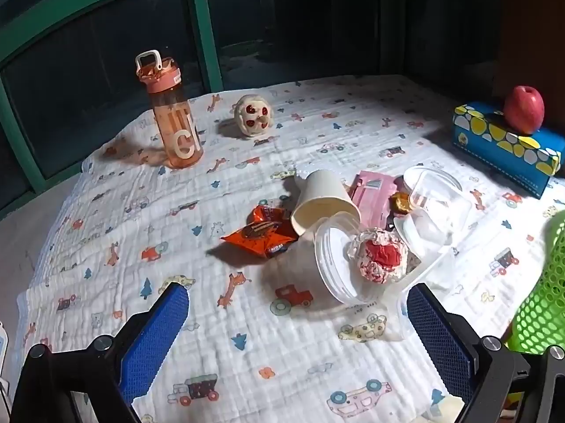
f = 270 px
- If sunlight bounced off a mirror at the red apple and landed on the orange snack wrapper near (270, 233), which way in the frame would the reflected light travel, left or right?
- left
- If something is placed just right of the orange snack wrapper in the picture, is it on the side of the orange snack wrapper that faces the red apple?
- yes
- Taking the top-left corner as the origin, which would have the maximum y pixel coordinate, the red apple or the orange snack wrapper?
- the orange snack wrapper
